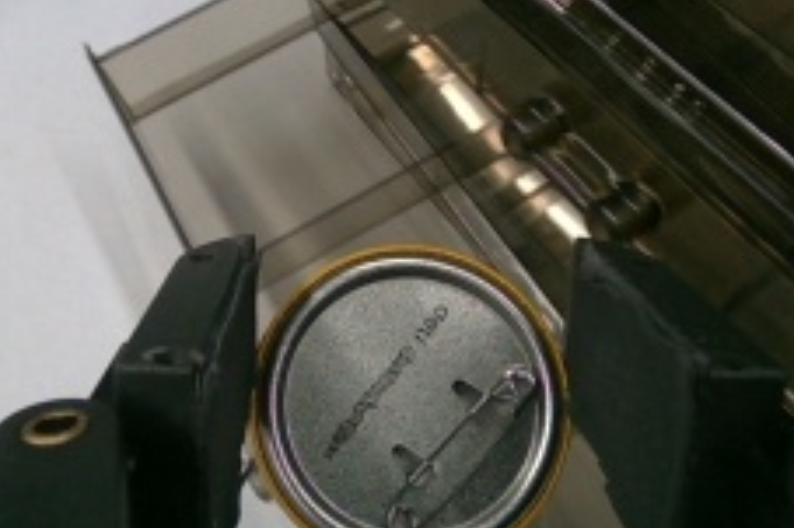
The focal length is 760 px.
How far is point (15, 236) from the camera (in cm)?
25.6
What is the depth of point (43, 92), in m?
0.29
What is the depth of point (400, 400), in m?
0.09
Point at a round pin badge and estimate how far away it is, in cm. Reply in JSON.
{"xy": [410, 407], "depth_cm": 8.6}
